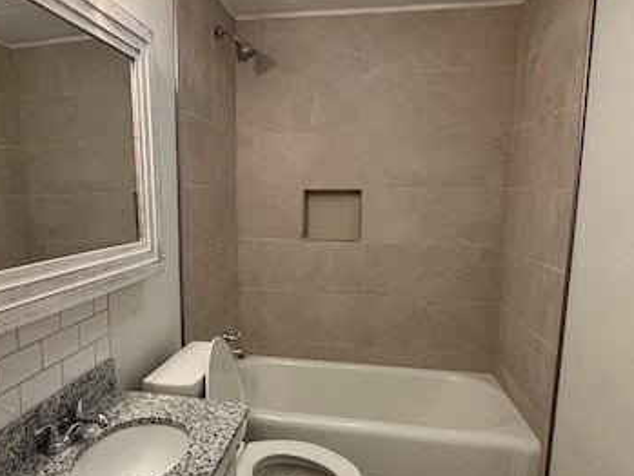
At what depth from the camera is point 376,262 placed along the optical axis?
108 inches

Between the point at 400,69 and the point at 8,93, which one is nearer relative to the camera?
the point at 8,93

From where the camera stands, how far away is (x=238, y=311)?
2.82m

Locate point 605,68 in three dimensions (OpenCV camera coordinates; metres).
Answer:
(0.95, -0.56, 1.66)

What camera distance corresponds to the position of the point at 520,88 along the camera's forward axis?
8.23ft

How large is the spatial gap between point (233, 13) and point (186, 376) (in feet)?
6.67

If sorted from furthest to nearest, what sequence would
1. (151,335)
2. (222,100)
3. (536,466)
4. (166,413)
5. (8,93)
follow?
(222,100) → (536,466) → (151,335) → (166,413) → (8,93)

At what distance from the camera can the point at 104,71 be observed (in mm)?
1317

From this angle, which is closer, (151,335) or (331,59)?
(151,335)

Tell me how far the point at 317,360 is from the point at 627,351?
1699 millimetres

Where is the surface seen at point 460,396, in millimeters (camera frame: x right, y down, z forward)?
(778, 901, 2628)

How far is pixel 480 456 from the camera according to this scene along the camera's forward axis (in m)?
2.05

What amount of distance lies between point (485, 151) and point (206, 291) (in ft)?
5.56

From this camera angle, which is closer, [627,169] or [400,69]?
[627,169]

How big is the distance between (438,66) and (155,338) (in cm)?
206

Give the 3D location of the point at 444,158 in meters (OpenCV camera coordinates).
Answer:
(0.68, -0.44, 2.64)

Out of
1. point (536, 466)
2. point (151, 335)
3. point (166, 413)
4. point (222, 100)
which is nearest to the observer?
point (166, 413)

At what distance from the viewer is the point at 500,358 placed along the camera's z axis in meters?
2.63

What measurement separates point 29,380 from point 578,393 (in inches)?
70.8

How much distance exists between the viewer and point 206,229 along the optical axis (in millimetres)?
2223

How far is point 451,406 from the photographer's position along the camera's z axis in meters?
2.63

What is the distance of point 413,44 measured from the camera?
2.60 meters

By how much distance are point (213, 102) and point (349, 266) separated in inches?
47.8
